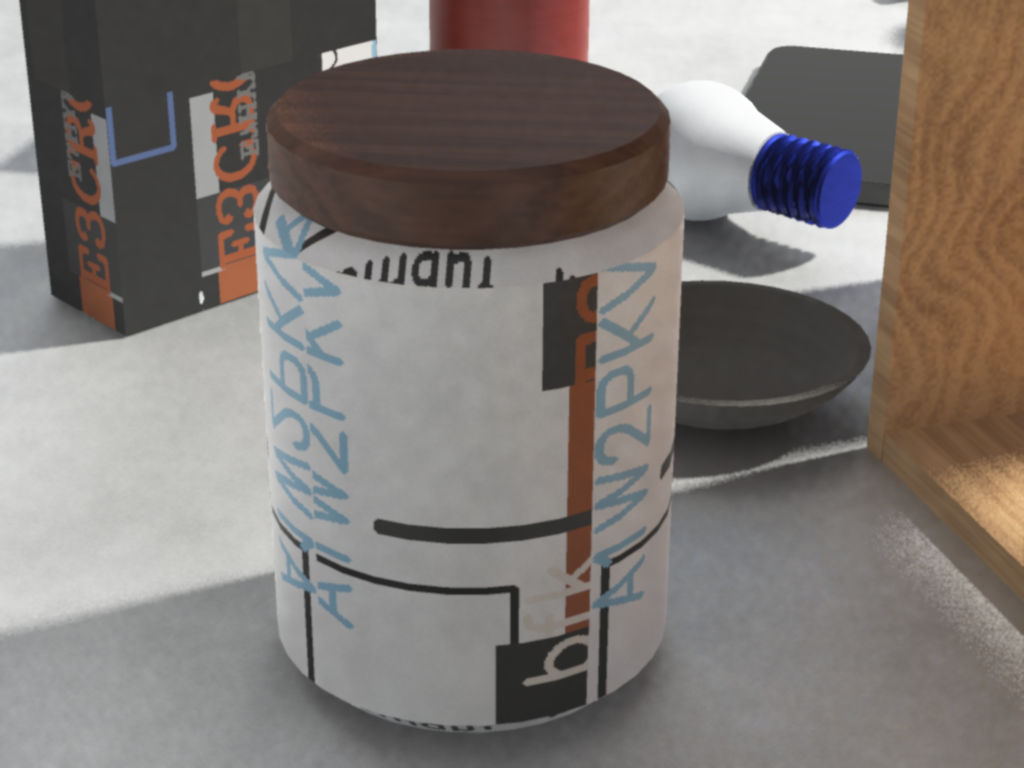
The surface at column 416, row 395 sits 35.7 cm from the camera.
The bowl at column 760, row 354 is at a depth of 54.6 cm.
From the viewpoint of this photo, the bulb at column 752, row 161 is 61.4 cm away.
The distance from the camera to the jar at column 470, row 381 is 35.4 cm.
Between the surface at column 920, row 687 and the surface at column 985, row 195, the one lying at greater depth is the surface at column 985, row 195.
